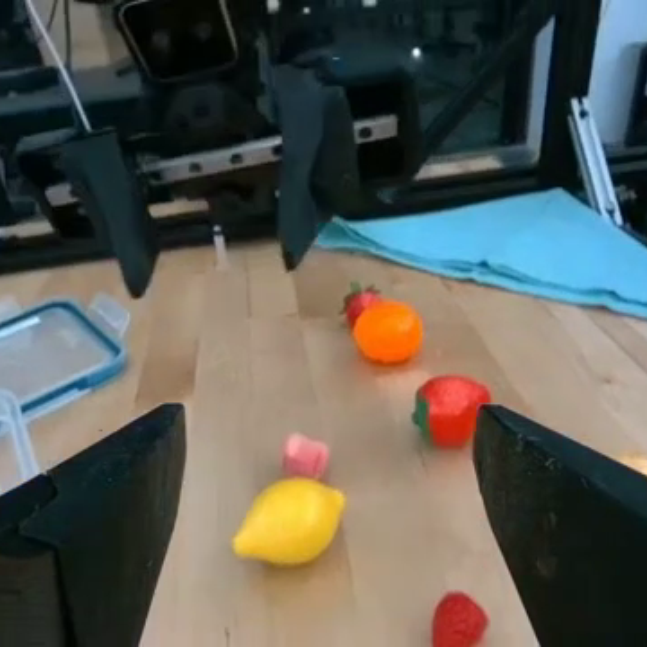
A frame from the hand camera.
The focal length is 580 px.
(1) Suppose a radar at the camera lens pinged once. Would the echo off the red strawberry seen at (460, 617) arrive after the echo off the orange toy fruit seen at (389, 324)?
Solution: no
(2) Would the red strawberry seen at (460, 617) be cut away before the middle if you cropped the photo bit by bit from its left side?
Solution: no
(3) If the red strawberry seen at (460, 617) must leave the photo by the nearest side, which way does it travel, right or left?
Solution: right
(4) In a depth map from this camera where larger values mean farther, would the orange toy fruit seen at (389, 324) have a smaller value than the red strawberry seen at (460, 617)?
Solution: no
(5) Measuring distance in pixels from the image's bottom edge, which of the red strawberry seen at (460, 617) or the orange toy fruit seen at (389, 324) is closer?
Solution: the red strawberry
